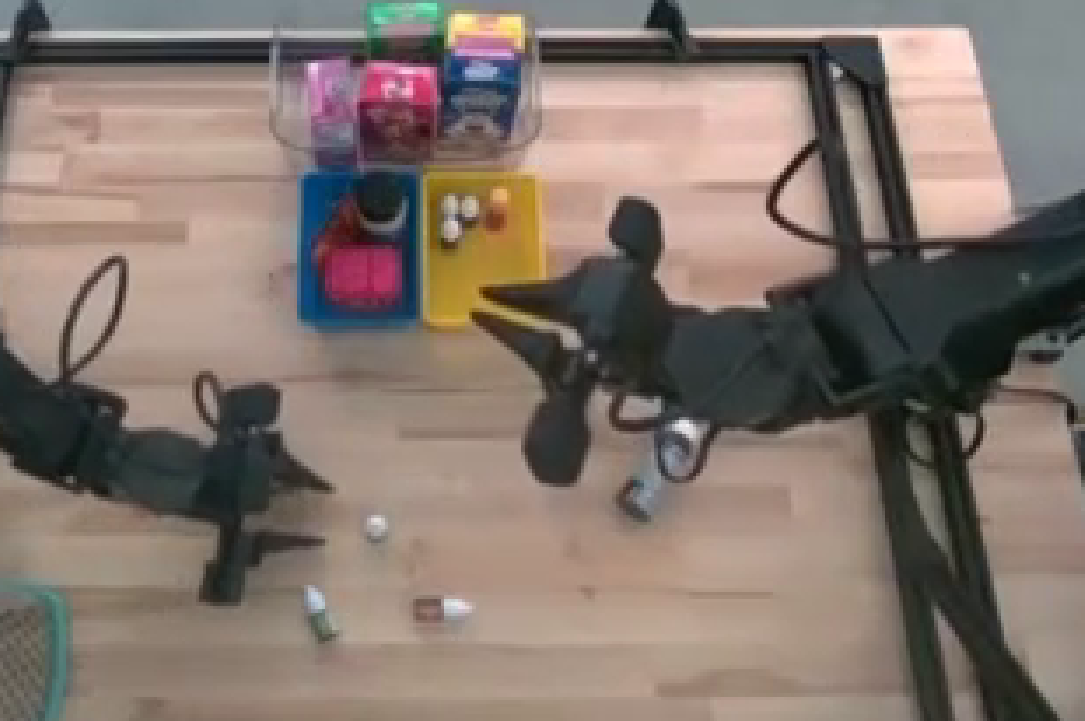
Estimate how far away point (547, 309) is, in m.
0.75
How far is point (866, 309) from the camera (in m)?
0.64
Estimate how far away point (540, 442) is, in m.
0.66
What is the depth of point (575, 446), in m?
0.68
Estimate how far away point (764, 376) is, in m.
0.58
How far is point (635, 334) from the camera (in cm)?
65.2
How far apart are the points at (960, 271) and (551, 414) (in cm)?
25.1
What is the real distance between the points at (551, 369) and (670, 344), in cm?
7.5
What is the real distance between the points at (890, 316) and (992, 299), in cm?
5.9
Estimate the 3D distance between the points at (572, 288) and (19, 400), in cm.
39.7
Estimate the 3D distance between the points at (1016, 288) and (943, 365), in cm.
27.4
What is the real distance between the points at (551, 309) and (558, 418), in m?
0.10
